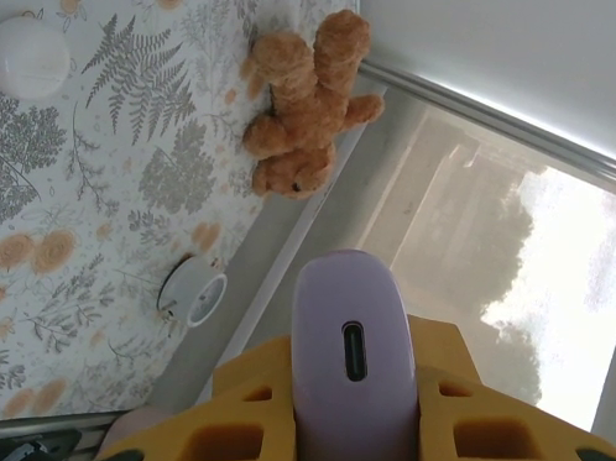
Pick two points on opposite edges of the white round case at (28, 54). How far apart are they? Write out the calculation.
Real span ≈ 4.8 cm
Endpoints: (5, 93), (47, 23)
Apparent span = √((47 - 5)² + (93 - 23)²) = 82 px
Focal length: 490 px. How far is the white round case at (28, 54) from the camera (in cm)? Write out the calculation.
Distance from the camera = focal length × real span / apparent span = 490 × 4.8 / 82 = 28.7 cm
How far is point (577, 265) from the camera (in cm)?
88.5
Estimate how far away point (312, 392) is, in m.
0.07
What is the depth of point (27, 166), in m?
0.34
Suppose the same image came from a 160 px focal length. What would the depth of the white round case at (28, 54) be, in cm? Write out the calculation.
Distance from the camera = focal length × real span / apparent span = 160 × 4.8 / 82 = 9.4 cm
